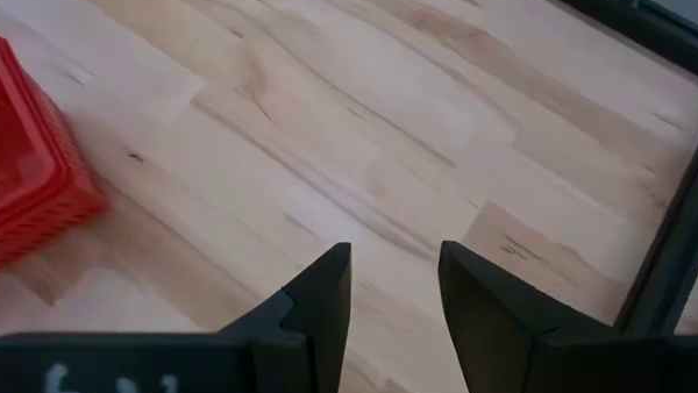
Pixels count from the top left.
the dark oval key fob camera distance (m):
can't see any dark oval key fob
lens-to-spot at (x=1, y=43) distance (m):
0.21
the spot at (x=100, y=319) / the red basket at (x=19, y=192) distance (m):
0.10
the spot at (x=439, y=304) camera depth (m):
0.24
